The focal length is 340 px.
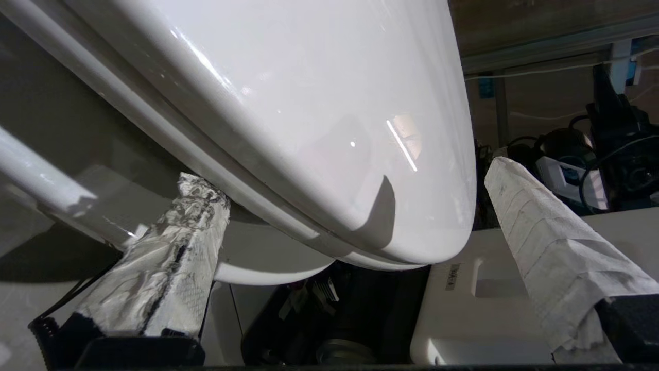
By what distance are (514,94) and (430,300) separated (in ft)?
3.445

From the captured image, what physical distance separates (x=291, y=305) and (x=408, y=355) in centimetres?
25.2

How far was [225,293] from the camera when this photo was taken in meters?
0.459

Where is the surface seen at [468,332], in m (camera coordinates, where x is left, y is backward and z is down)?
(-0.130, -0.314, 0.136)

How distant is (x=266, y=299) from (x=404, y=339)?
0.249 meters

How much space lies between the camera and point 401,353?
0.346m

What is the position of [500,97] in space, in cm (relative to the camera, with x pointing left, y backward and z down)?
(-59.9, -117.7, -31.7)

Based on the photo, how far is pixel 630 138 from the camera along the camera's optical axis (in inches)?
19.54

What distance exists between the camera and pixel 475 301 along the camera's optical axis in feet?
1.099

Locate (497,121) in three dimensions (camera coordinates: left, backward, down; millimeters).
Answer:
(-600, -1205, -237)

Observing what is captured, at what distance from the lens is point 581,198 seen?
54.6cm

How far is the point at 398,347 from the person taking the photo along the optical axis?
1.147ft

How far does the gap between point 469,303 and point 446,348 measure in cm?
5.0

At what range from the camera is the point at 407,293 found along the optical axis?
0.387 meters

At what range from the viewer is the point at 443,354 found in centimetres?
32.5

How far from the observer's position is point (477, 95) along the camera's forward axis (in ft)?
3.977

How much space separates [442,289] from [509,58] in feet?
3.483

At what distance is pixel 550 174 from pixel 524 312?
0.361m
